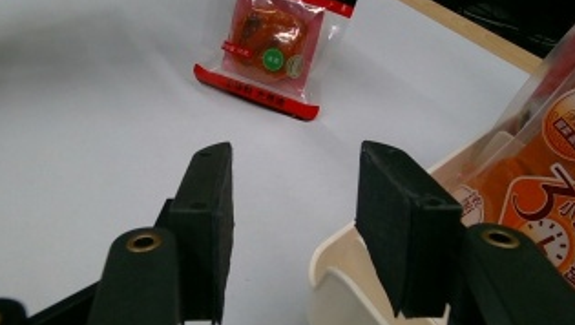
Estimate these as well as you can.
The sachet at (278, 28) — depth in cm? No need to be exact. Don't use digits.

thirty-three centimetres

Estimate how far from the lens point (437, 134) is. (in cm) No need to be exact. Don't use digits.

thirty-four centimetres

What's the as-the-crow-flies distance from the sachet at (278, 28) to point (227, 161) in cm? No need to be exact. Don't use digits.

twenty-six centimetres

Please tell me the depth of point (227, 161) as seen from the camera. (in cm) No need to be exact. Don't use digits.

ten centimetres

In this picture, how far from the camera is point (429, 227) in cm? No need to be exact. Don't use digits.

eight centimetres

